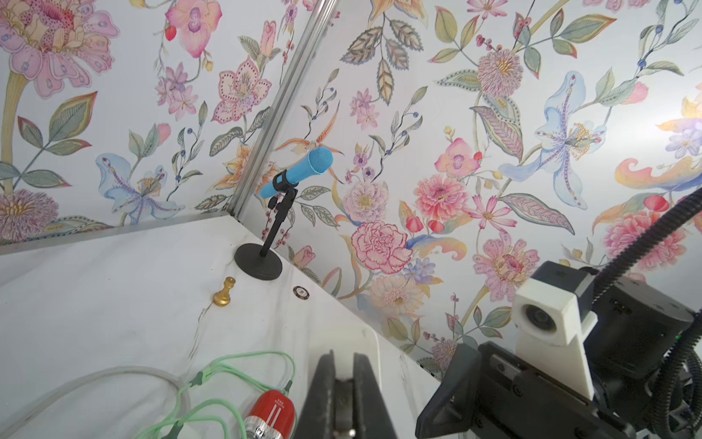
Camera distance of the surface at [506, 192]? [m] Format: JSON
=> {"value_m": 0.662}
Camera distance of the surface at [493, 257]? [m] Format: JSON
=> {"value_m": 0.687}
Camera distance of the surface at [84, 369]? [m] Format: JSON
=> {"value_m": 0.320}
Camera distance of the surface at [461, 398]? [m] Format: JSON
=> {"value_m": 0.214}
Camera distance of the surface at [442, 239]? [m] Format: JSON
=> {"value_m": 0.714}
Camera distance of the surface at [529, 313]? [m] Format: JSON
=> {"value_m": 0.189}
